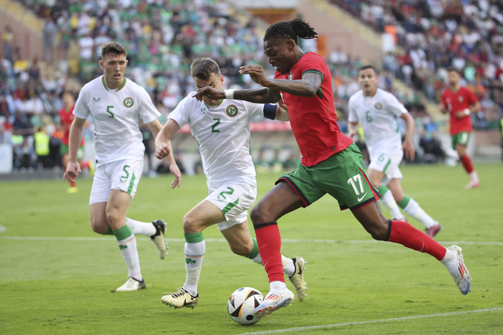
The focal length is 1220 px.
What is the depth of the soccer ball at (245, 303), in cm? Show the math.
Opposite edges: (245, 287), (245, 325)
Actual size ≈ 29.8 cm
Size in the image = 325 - 287 = 38 px
Depth = focal length · actual size / size in the image = 1220 · 29.8 / 38 = 956.7 cm
